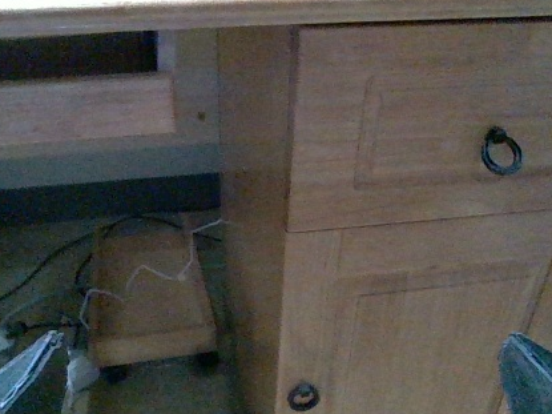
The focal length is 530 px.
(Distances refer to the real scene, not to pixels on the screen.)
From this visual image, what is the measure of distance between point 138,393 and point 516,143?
2.703 ft

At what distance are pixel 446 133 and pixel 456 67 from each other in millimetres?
63

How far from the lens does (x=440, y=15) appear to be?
0.44 meters

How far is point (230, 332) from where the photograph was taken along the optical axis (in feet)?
3.44

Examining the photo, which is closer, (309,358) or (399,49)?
(399,49)

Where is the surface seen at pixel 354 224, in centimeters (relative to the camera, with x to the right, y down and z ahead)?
(7.9, 1.8, 54.7)

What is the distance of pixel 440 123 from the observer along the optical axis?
0.51 meters

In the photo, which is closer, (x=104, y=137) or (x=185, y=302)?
(x=104, y=137)

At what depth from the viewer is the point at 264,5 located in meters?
0.41

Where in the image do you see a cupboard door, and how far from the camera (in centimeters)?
(435, 349), 67.4 centimeters

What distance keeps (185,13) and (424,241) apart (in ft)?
1.12

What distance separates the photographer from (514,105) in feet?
1.69

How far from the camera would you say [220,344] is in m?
1.13

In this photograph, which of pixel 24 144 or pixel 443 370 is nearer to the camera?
pixel 24 144

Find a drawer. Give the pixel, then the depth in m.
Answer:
[462,123], 0.513 m

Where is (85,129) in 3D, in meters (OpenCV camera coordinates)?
(-0.150, -0.061, 0.410)

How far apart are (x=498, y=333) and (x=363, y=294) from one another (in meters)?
0.21

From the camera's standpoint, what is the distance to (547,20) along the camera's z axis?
1.584 ft

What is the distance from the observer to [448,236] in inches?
22.98
